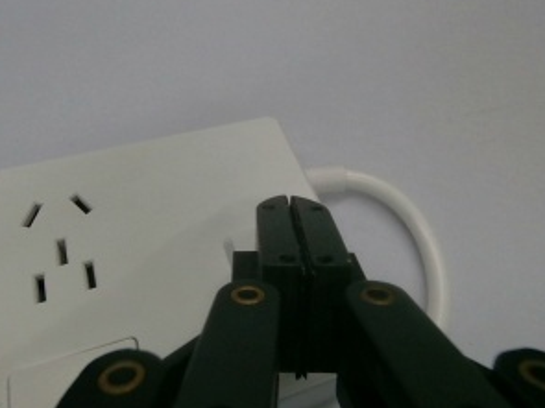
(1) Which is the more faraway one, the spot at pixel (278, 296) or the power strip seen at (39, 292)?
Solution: The power strip seen at (39, 292)
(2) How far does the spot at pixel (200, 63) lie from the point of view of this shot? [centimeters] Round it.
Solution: 19 cm
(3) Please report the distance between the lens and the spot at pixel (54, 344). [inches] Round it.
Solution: 4 in
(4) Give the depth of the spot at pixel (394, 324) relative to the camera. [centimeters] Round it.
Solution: 7 cm
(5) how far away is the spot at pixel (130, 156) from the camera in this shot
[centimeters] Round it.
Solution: 13 cm
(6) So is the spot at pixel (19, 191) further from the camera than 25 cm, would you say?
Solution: No
